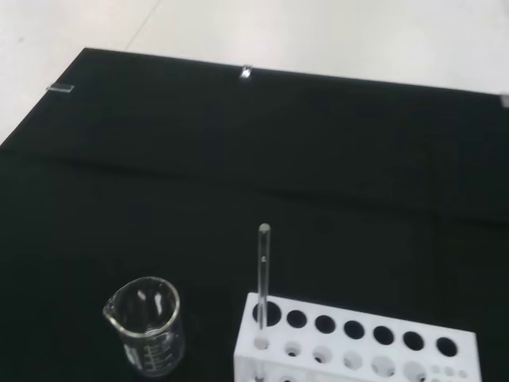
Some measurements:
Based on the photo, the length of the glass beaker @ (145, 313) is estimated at 0.107 m.
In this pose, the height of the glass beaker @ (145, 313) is 0.098 m.
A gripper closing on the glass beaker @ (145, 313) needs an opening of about 0.060 m.
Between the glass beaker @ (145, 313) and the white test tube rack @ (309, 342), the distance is 0.184 m.
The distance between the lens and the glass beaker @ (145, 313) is 0.533 m.
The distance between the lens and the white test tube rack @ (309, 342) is 0.471 m.
